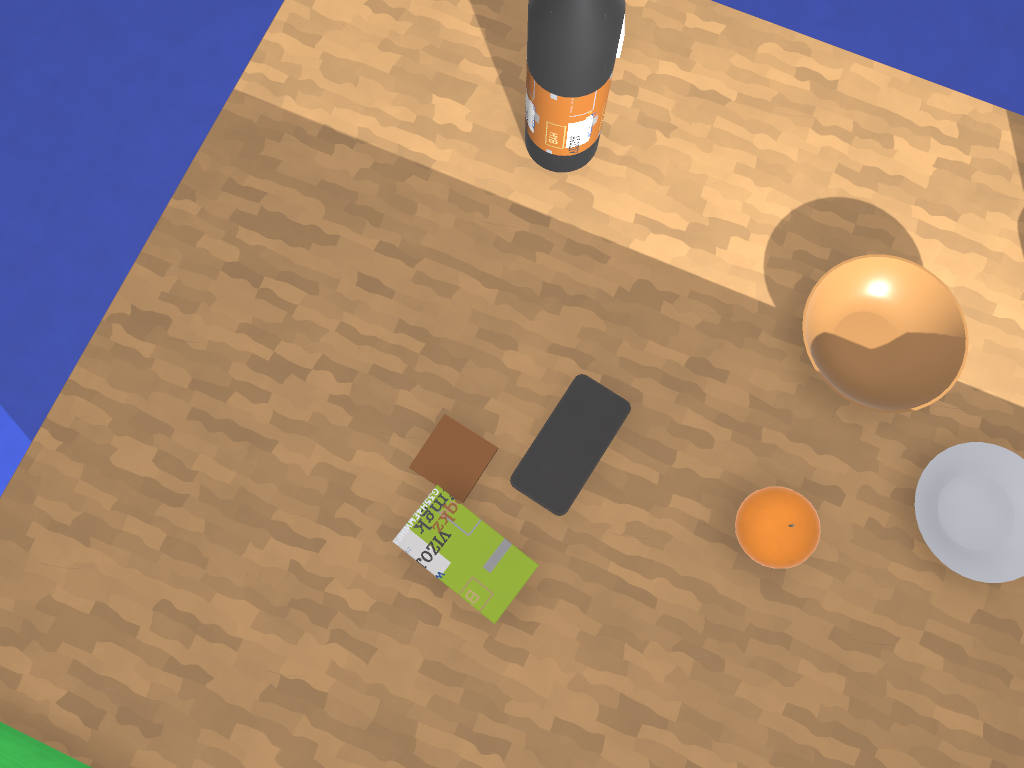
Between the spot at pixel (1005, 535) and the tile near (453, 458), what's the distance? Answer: The spot at pixel (1005, 535) and the tile near (453, 458) sit about 591 mm from each other.
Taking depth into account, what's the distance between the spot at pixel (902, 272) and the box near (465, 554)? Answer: The Euclidean distance from the spot at pixel (902, 272) to the box near (465, 554) measures 562 mm.
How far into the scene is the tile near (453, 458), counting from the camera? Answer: The camera sees the tile near (453, 458) at a depth of 845 mm.
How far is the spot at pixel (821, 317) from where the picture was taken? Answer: Relative to the camera, the spot at pixel (821, 317) sits at a depth of 874 mm.
